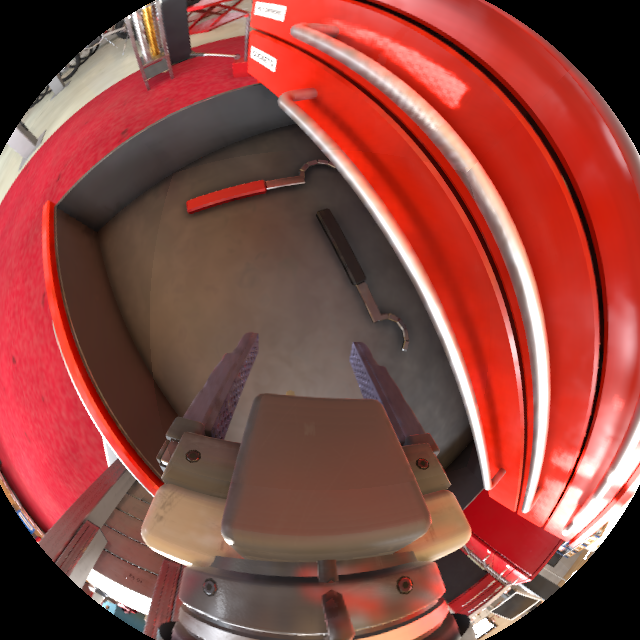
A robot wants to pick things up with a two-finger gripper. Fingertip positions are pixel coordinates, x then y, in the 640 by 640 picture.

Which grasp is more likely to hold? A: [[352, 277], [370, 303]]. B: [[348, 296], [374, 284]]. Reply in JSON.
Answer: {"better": "B", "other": "too_narrow"}

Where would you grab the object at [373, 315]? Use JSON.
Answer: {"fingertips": [[348, 293], [370, 277]]}

